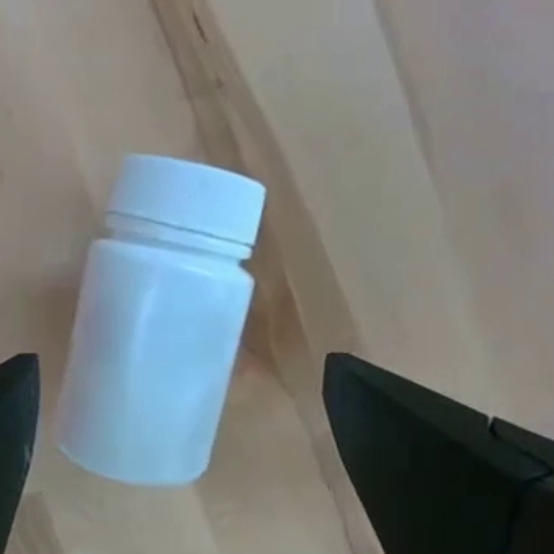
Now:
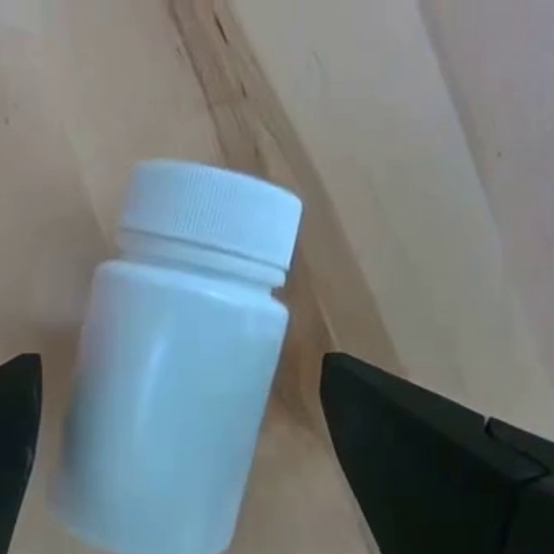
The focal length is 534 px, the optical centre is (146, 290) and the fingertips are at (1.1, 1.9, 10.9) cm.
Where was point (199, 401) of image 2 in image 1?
[179, 354]
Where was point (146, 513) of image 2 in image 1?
[137, 445]
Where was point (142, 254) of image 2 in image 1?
[129, 233]
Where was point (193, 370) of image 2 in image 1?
[174, 330]
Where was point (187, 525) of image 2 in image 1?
[169, 455]
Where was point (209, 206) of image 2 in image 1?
[185, 195]
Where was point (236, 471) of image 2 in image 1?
[210, 410]
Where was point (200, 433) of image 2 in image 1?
[180, 380]
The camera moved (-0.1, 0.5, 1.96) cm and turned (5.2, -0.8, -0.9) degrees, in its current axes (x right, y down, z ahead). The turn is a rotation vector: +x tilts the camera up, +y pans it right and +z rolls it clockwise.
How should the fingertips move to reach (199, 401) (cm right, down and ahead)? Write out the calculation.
Same point in image 1: (179, 354)
Lens distortion: small
Without the rotation = (179, 354) rotated by (-5.2, 0.8, 0.9) degrees = (186, 405)
Disparity in x = 186 - 199 = -13 px
Pixels from centre = 186 - 146 = 40 px
Depth = (focal length × move right - pixels from centre × move ahead) / disparity = (534 × (-0.1) - 40 × 1.96) / (-13) = (-53.4 - 78.4) / (-13) = -131.8 / (-13) = 10.1 cm
Right of the camera = (x - centre x) × depth / focal length = (199 - 146) × 10.1 / 534 = 1.0 cm
Down from the camera = (y - centre y) × depth / focal length = (401 - 290) × 10.1 / 534 = 2.1 cm
Offset = (right, down, depth) - fingertips = (1.0, 2.1, 10.1) - (1.1, 1.9, 10.9) = (-0.1, 0.2, -0.8) cm
Between the fingers? yes
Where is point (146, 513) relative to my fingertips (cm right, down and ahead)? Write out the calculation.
Same point in image 1: (137, 445)
Lens distortion: small, but there's too little parallax to triangulate reliably
Depth ≈ 9.3 cm
Right of the camera = (x - centre x) × depth / focal length = (146 - 146) × 9.3 / 534 = 0.0 cm
Down from the camera = (y - centre y) × depth / focal length = (513 - 290) × 9.3 / 534 = 3.9 cm
Offset = (right, down, depth) - fingertips = (0.0, 3.9, 9.3) - (1.1, 1.9, 10.9) = (-1.1, 2.0, -1.6) cm
Between the fingers? maybe
